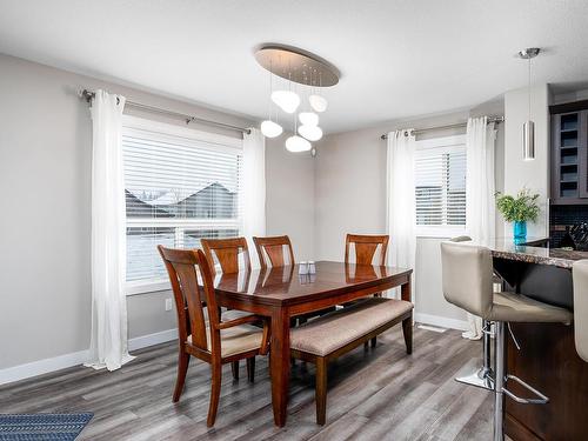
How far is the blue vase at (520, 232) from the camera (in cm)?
327.3
